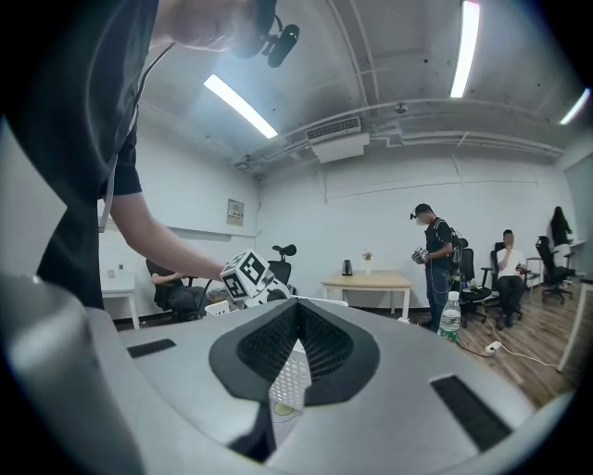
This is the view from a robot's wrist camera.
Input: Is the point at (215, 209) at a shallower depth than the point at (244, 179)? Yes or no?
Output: Yes.
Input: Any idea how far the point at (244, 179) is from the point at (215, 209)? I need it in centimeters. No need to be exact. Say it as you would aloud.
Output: One hundred fourteen centimetres.
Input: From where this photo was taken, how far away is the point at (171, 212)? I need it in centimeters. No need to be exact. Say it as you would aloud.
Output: One hundred seventy-nine centimetres.
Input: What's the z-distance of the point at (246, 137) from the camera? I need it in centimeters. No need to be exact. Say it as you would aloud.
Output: Two hundred thirty-two centimetres.
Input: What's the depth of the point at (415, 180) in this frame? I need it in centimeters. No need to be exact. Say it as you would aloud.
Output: Two hundred two centimetres.
